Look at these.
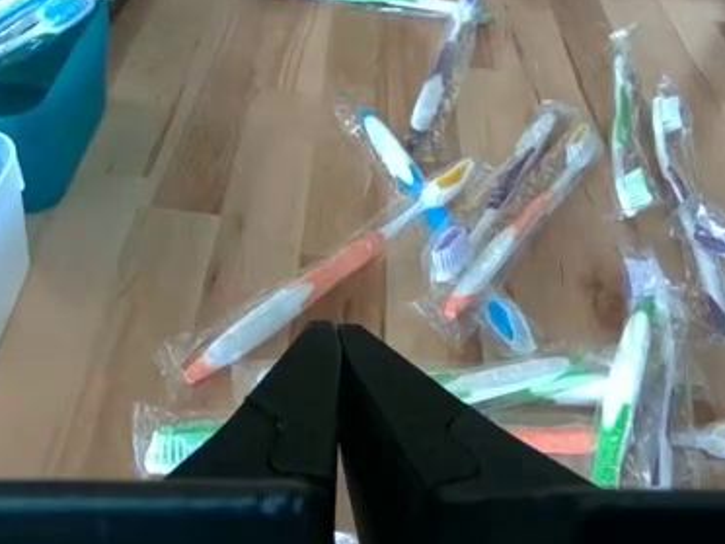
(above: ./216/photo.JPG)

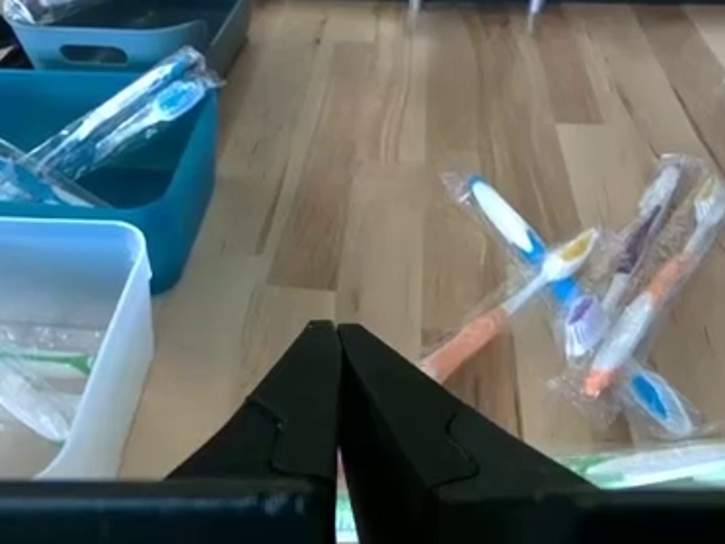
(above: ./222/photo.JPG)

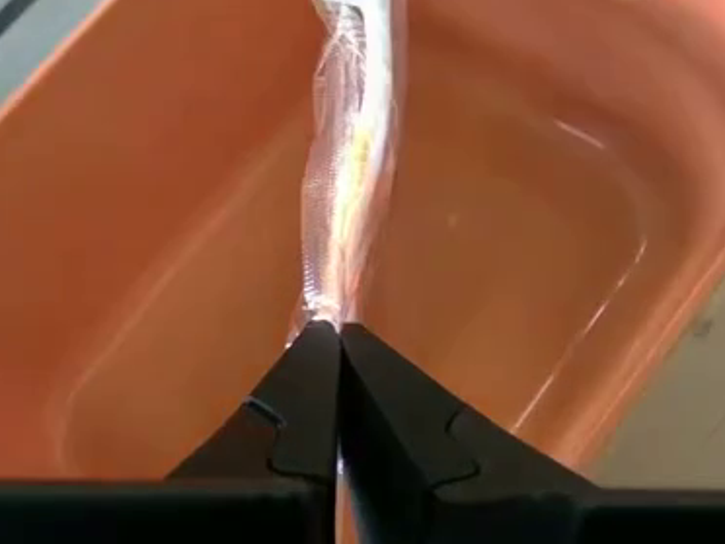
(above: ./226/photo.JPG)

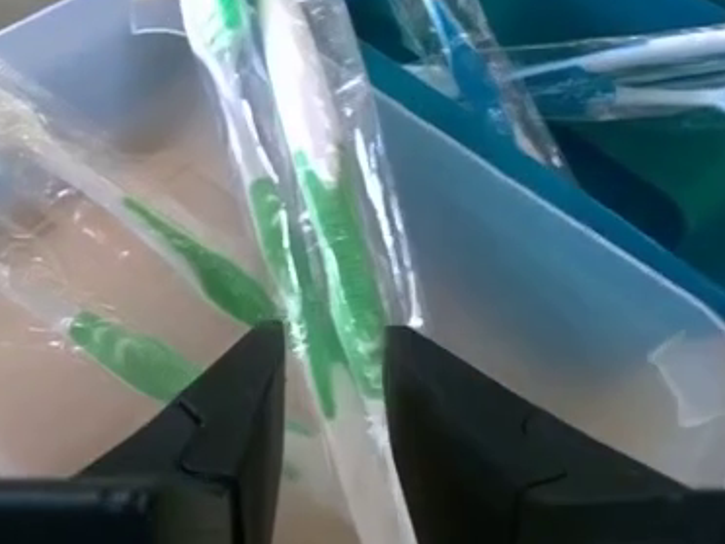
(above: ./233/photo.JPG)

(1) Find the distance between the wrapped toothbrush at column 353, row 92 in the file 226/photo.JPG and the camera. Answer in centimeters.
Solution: The camera is 13.5 centimetres from the wrapped toothbrush at column 353, row 92 in the file 226/photo.JPG.
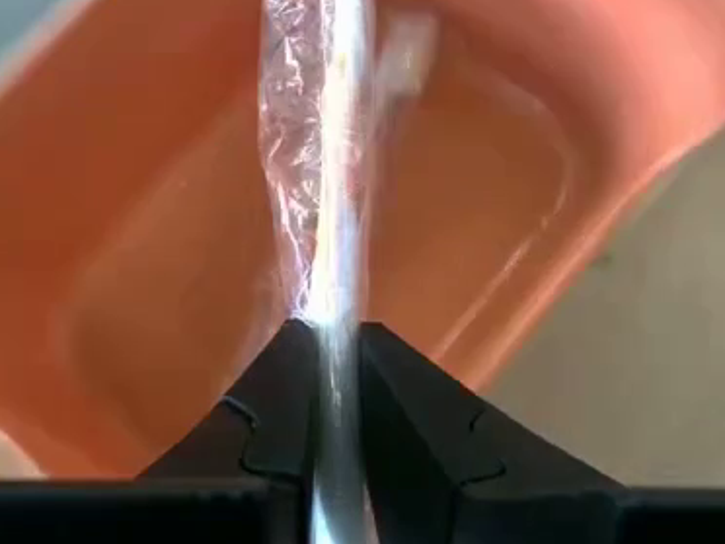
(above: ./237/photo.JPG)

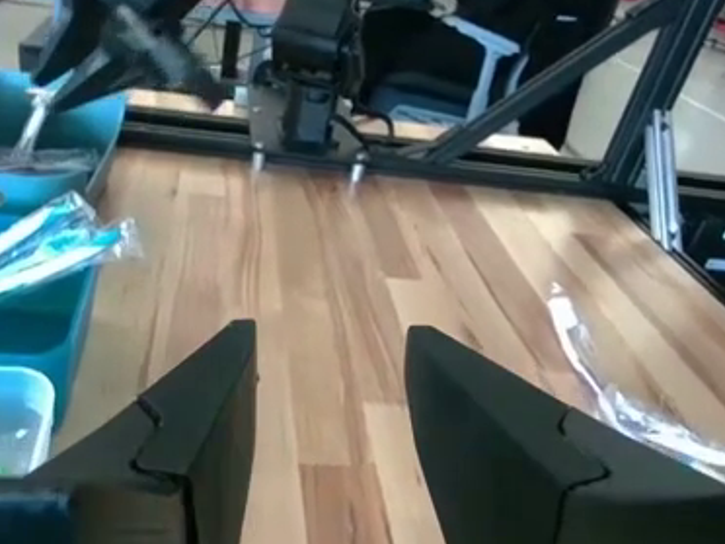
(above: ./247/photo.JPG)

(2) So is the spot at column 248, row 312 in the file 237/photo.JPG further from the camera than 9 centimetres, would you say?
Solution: Yep
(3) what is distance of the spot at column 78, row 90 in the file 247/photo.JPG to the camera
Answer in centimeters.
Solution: 41.4 centimetres.
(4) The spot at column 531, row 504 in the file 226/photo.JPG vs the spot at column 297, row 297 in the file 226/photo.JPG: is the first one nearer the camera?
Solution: Yep
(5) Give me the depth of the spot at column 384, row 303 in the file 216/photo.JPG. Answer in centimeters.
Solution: Maybe 31.0 centimetres.
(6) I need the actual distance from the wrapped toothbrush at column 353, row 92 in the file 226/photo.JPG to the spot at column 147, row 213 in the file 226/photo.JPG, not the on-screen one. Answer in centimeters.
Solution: It comes to 8.2 centimetres.
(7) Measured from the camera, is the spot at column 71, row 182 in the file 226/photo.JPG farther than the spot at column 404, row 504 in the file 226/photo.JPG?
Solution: Yep
